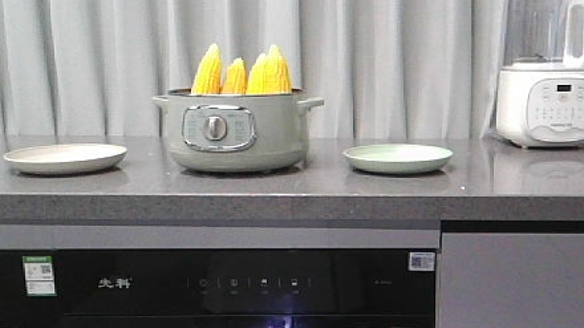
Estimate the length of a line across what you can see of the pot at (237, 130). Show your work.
Real span ~ 24.0 cm
Edges: (163, 130), (306, 131)
Span in pixels = sqrt((306 - 163)**2 + (131 - 130)**2) = 143 px
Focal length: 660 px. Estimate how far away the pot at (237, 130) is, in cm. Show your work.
Distance = focal length * real span / span in pixels = 660 * 24.0 / 143 = 110.8 cm
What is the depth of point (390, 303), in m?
1.030
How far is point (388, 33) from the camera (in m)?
1.517
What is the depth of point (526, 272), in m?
1.008
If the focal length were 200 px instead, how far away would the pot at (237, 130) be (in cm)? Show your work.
Distance = focal length * real span / span in pixels = 200 * 24.0 / 143 = 33.6 cm
